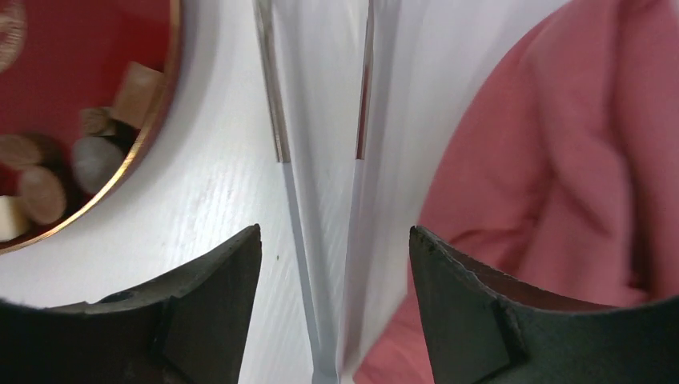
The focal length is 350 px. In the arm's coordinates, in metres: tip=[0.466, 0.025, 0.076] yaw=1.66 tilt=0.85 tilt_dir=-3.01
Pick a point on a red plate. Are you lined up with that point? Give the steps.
Red plate: pixel (71, 40)
Spot straight below the gripper: (340, 215)
Gap right in the image ~ -0.172 m
Gap up in the image ~ 0.112 m
Image right, in the arm's axes = (cos(yaw), sin(yaw)) = (cos(1.66), sin(1.66)) = (-0.089, 0.996)
Image up, in the arm's axes = (-sin(yaw), cos(yaw)) = (-0.996, -0.089)
Move = gap right * image right + gap up * image up = -0.172 * (-0.089, 0.996) + 0.112 * (-0.996, -0.089) = (-0.096, -0.181) m
Target = tip + move = (0.466, 0.025) + (-0.096, -0.181) = (0.370, -0.156) m
Length of the move = sqrt((-0.096)**2 + (-0.181)**2) = 0.205 m
Lined up (within 0.02 m)? 0.205 >= 0.02, so no
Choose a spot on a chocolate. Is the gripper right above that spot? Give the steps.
Chocolate: pixel (138, 91)
Spot straight below the gripper: (340, 215)
Gap right in the image ~ -0.119 m
Gap up in the image ~ 0.075 m
Image right, in the arm's axes = (cos(yaw), sin(yaw)) = (cos(1.66), sin(1.66)) = (-0.089, 0.996)
Image up, in the arm's axes = (-sin(yaw), cos(yaw)) = (-0.996, -0.089)
Move = gap right * image right + gap up * image up = -0.119 * (-0.089, 0.996) + 0.075 * (-0.996, -0.089) = (-0.064, -0.125) m
Target = tip + move = (0.466, 0.025) + (-0.064, -0.125) = (0.402, -0.100) m
Length of the move = sqrt((-0.064)**2 + (-0.125)**2) = 0.140 m
Lined up (within 0.02 m)? 0.140 >= 0.02, so no
